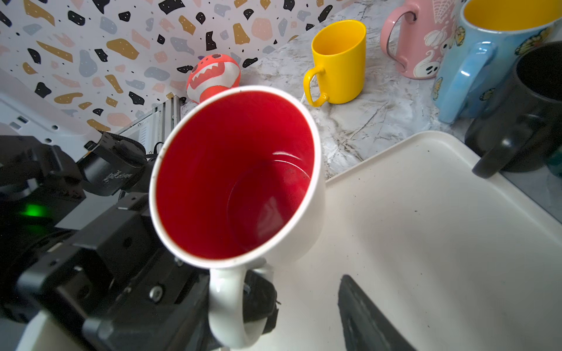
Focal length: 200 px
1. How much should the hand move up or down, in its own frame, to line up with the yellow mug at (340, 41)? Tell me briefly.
You'd move 12.4 centimeters up.
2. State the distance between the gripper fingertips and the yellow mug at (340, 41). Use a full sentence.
The yellow mug at (340, 41) is located 36.8 centimeters from the end effector's fingertips.
